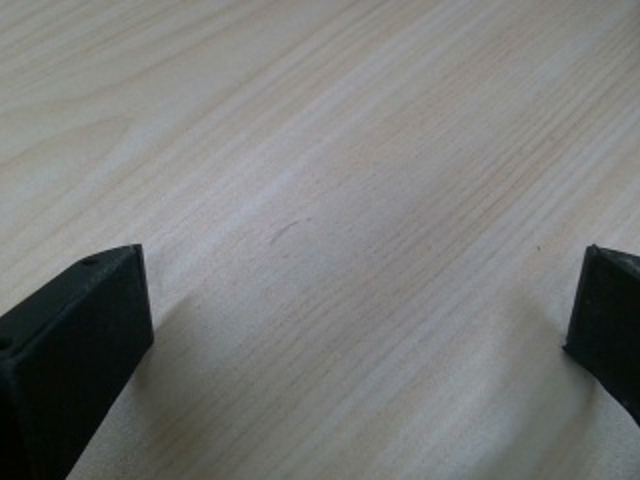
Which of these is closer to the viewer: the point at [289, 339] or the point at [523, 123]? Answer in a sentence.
Of the point at [289, 339] and the point at [523, 123], nearest the camera position is the point at [289, 339].
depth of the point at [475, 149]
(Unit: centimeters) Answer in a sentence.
In camera coordinates, the point at [475, 149] has a depth of 12.1 cm.
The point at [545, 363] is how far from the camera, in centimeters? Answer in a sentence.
The camera sees the point at [545, 363] at a depth of 9.7 cm.
